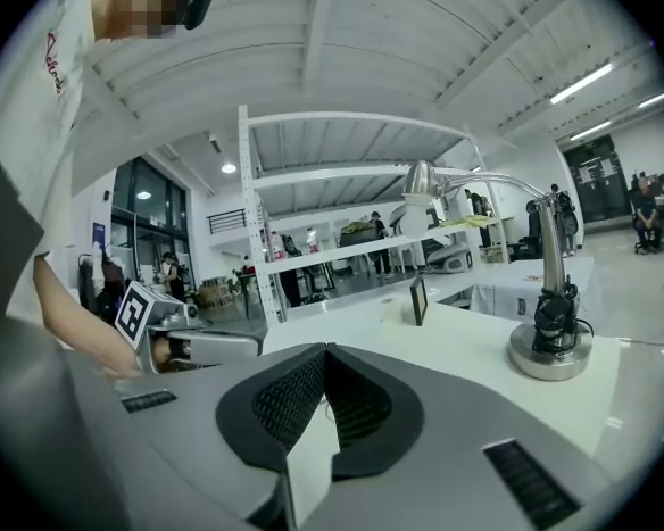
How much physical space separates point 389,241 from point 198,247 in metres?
6.51

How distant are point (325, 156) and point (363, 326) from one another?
1363mm

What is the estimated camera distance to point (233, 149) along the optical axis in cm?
407.3

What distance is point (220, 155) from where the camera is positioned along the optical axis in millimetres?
4116

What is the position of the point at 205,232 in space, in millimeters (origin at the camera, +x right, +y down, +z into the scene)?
(-4727, -1188, 5455)

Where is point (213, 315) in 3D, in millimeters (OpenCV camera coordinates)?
(-2743, 1190, 3449)

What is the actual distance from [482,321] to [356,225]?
3.232 ft

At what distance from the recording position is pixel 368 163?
1.53m

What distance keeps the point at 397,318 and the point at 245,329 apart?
2333mm

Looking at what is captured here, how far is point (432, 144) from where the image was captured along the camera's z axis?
129.0 centimetres

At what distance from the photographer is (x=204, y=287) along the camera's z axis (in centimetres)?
429.7

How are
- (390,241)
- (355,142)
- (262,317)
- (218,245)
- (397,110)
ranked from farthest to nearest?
1. (218,245)
2. (262,317)
3. (397,110)
4. (355,142)
5. (390,241)

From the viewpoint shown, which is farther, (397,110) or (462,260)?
(397,110)

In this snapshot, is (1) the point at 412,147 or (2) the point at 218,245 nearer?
(1) the point at 412,147

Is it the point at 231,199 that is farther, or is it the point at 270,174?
the point at 231,199

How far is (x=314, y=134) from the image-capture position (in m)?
0.99

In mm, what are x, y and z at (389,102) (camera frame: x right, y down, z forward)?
(735, -2029, 1585)

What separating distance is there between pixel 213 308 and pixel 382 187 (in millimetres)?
5029

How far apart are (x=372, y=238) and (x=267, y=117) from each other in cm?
101.2

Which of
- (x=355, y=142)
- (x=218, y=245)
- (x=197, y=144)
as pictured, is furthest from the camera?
(x=218, y=245)

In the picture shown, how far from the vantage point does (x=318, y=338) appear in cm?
50.3

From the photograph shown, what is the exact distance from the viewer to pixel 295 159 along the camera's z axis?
1251 mm

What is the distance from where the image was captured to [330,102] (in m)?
1.44
